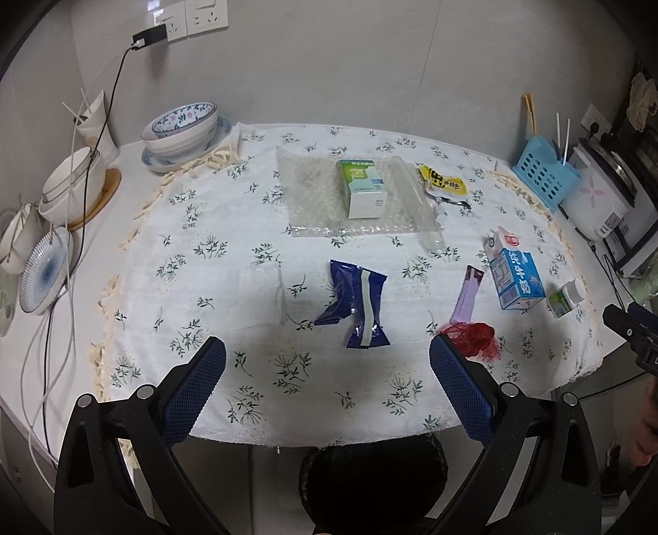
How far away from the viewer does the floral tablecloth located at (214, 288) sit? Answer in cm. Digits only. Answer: 27.4
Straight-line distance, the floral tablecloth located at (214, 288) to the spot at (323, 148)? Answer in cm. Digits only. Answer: 32.0
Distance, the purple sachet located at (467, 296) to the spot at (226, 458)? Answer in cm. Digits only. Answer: 67.4
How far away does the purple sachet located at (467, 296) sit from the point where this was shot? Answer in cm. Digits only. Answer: 28.9
